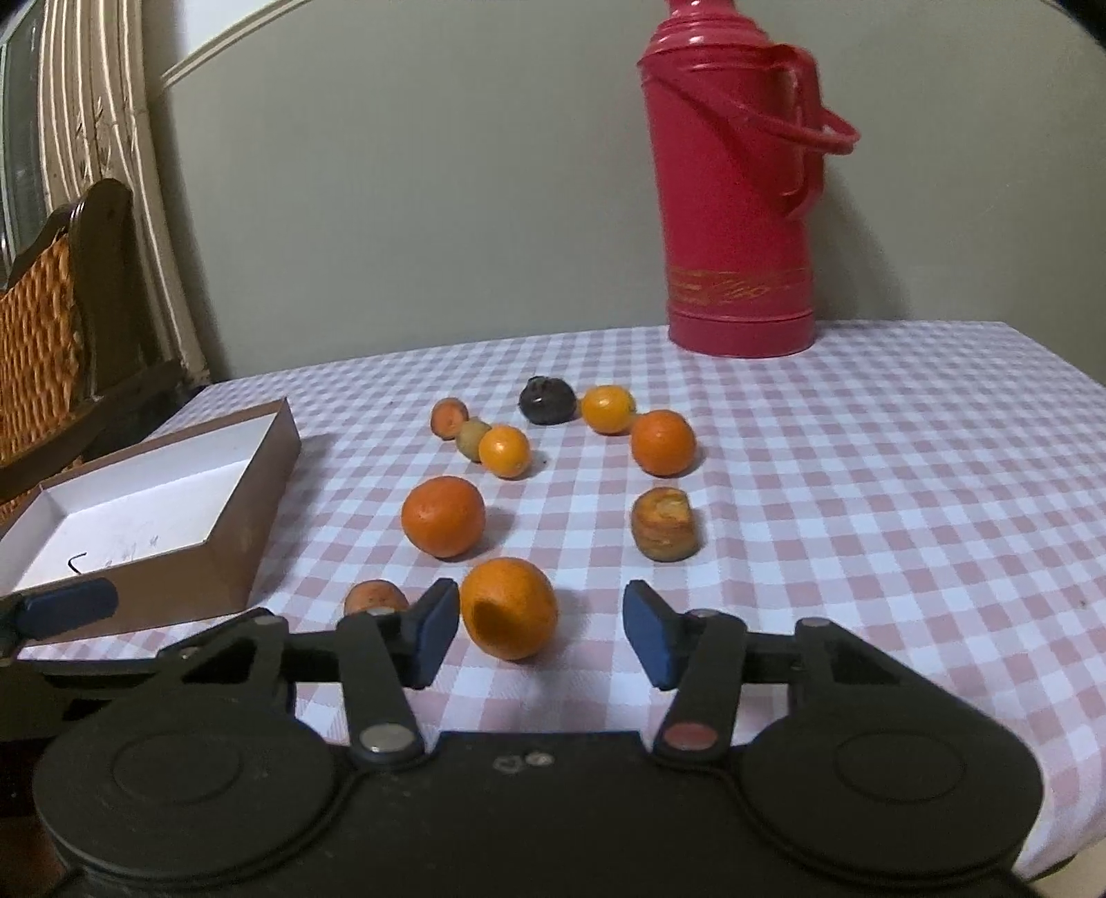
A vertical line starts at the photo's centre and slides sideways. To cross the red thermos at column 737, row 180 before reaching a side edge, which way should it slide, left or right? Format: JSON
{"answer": "right"}
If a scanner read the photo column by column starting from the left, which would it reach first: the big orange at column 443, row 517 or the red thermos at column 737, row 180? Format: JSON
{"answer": "the big orange"}
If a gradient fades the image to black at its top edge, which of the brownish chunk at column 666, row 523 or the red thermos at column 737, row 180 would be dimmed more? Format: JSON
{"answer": "the red thermos"}
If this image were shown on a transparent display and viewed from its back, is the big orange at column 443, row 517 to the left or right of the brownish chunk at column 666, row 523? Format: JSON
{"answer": "right"}
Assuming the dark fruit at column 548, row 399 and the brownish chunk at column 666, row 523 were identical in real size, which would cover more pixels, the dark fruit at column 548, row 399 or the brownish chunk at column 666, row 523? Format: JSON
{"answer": "the brownish chunk"}
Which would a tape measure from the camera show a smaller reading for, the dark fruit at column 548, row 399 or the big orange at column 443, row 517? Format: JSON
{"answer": "the big orange"}
